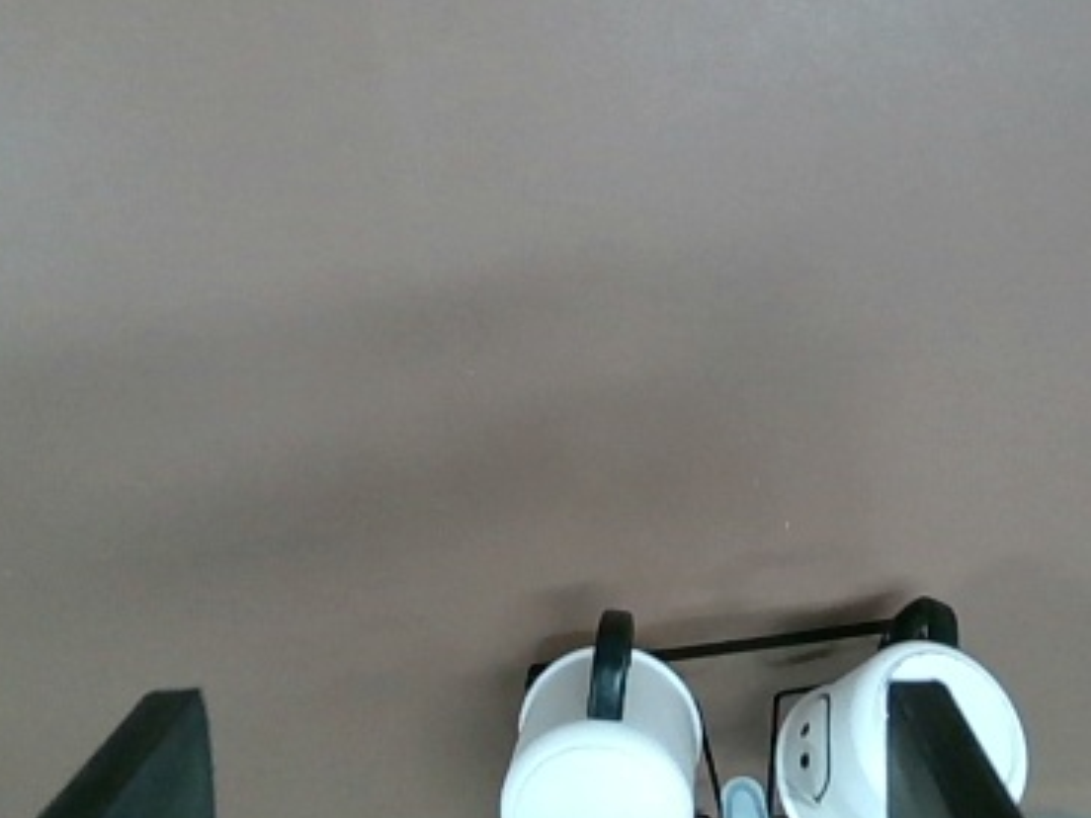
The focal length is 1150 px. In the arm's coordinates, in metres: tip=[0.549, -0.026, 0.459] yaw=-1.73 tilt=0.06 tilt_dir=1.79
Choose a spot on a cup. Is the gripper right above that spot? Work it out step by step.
Cup: at (597, 792)
Spot straight below the gripper: (646, 279)
Error right in the picture: about -0.021 m
Error up in the picture: about -0.213 m
Picture right, in the arm's axes = (cos(yaw), sin(yaw)) = (cos(-1.73), sin(-1.73)) = (-0.159, -0.987)
Picture up, in the arm's axes = (-sin(yaw), cos(yaw)) = (0.987, -0.159)
Move = error right * picture right + error up * picture up = -0.021 * (-0.159, -0.987) + (-0.213) * (0.987, -0.159) = (-0.207, 0.055) m
New position = tip + move = (0.549, -0.026) + (-0.207, 0.055) = (0.342, 0.029) m
Distance to move = sqrt((-0.207)^2 + 0.055^2) = 0.214 m
Lined up (within 0.02 m)? 0.214 >= 0.02, so no
